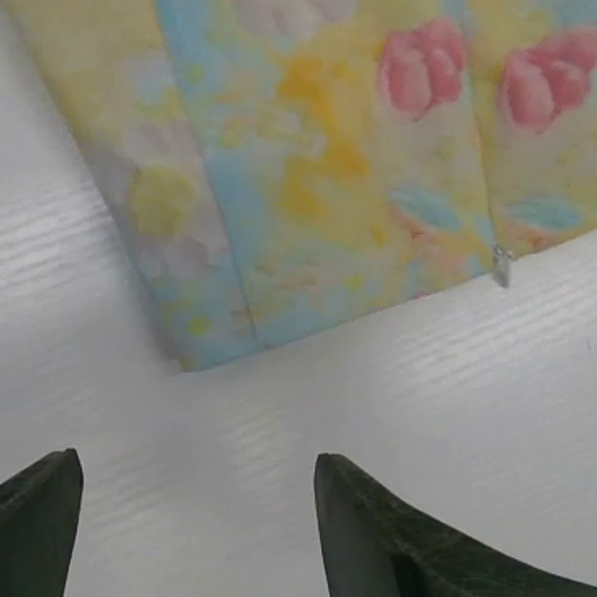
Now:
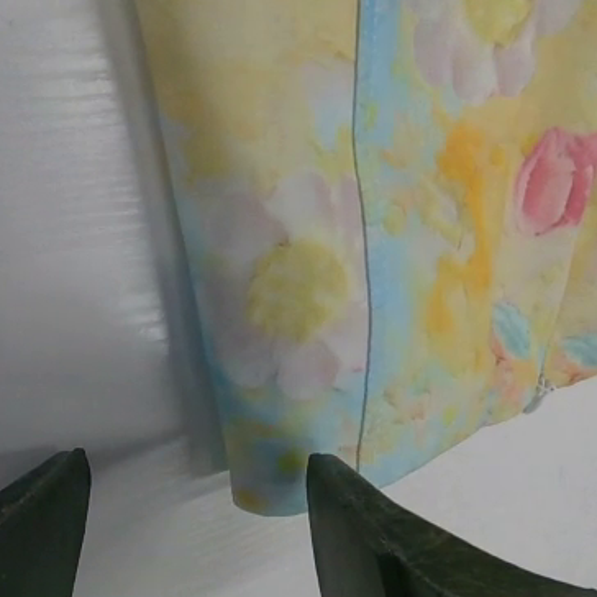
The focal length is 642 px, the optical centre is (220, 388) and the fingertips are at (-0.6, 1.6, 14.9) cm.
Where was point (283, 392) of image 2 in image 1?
[174, 275]
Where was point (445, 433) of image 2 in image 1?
[352, 299]
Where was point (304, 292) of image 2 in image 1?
[162, 203]
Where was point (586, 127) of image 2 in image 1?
[419, 20]
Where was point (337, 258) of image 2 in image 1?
[178, 174]
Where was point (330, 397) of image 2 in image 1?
[209, 273]
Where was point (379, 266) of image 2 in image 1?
[219, 173]
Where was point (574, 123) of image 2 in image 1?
[409, 21]
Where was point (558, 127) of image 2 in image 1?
[395, 29]
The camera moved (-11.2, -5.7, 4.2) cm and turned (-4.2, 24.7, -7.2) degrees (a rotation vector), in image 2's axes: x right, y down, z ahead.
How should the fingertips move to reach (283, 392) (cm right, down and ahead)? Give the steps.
Match in image 1: (174, 275)
Lens distortion: small
With the camera's turn undone = (174, 275) rotated by (4.2, -24.7, 7.2) degrees = (-115, 182)
Parallax in x = -115 − 283 = -398 px
Pixels from centre = -115 − 220 = -335 px
Depth = (focal length × move right − pixels from centre × move ahead) / parallax = (642 × (-11.2) − (-335) × 4.2) / (-398) = (-7190.4 − (-1407)) / (-398) = -5783.4 / (-398) = 14.5 cm
Right of the camera = (x − centre x) × depth / focal length = (283 − 220) × 14.5 / 642 = 1.4 cm
Down from the camera = (y − centre y) × depth / focal length = (392 − 388) × 14.5 / 642 = 0.1 cm
From the fingertips = (right, down, depth) − fingertips = (1.4, 0.1, 14.5) − (-0.6, 1.6, 14.9) = (2.0, -1.5, -0.4) cm
Between the fingers? maybe
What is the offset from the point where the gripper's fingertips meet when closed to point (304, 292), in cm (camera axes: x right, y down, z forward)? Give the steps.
Match in image 1: (162, 203)
Lens distortion: small
With the camera's turn undone = (162, 203) rotated by (4.2, -24.7, 7.2) degrees = (-121, 94)
Parallax in x = -121 − 304 = -425 px
Pixels from centre = -121 − 220 = -341 px
Depth = (focal length × move right − pixels from centre × move ahead) / parallax = (642 × (-11.2) − (-341) × 4.2) / (-425) = (-7190.4 − (-1432.2)) / (-425) = -5758.2 / (-425) = 13.5 cm
Right of the camera = (x − centre x) × depth / focal length = (304 − 220) × 13.5 / 642 = 1.8 cm
Down from the camera = (y − centre y) × depth / focal length = (292 − 388) × 13.5 / 642 = -2.0 cm
From the fingertips = (right, down, depth) − fingertips = (1.8, -2.0, 13.5) − (-0.6, 1.6, 14.9) = (2.4, -3.6, -1.4) cm
Between the fingers? no
